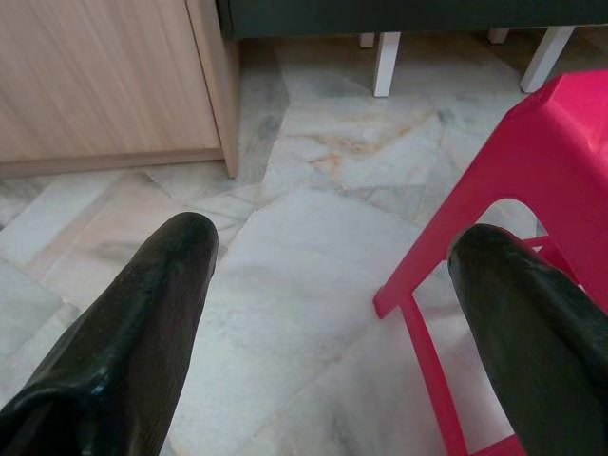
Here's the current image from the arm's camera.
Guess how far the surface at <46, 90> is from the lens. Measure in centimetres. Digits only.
63.9

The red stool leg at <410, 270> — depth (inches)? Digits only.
20.6

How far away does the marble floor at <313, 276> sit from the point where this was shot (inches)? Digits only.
27.9

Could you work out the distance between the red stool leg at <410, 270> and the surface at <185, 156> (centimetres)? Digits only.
52.7

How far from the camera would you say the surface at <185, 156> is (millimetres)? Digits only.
804

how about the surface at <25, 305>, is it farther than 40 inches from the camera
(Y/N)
N.

